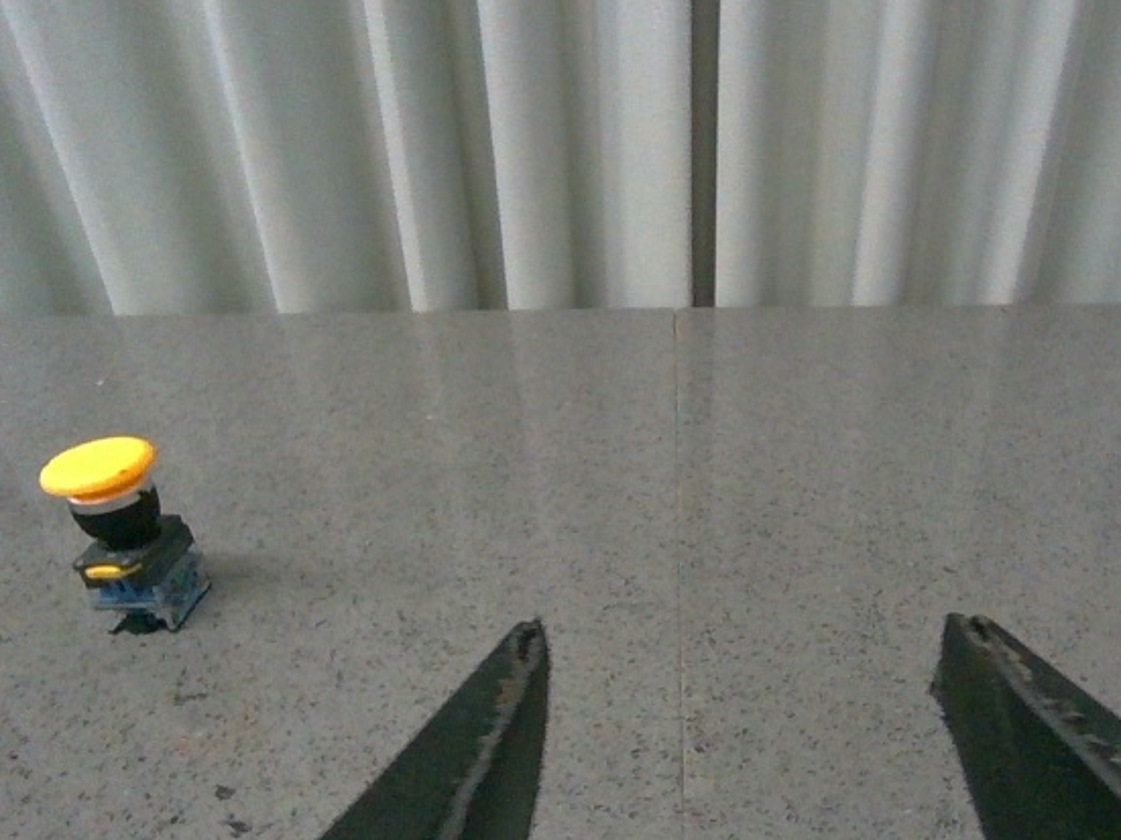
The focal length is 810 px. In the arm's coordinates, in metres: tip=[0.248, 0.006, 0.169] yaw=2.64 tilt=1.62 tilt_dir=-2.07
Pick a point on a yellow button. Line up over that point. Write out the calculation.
Yellow button: pixel (121, 531)
Going straight down, the gripper lands: below the picture
Offset right in the picture ≈ -0.217 m
Offset up in the picture ≈ 0.184 m
Picture right, in the arm's axes = (cos(yaw), sin(yaw)) = (cos(2.64), sin(2.64)) = (-0.877, 0.481)
Picture up, in the arm's axes = (-sin(yaw), cos(yaw)) = (-0.481, -0.877)
Move = offset right × picture right + offset up × picture up = -0.217 × (-0.877, 0.481) + 0.184 × (-0.481, -0.877) = (0.102, -0.266) m
Goal = tip + move = (0.248, 0.006) + (0.102, -0.266) = (0.350, -0.260) m
Distance to move = √(0.102² + (-0.266)²) = 0.285 m
Lined up to begin with (within 0.02 m)? 0.285 ≥ 0.02, so no
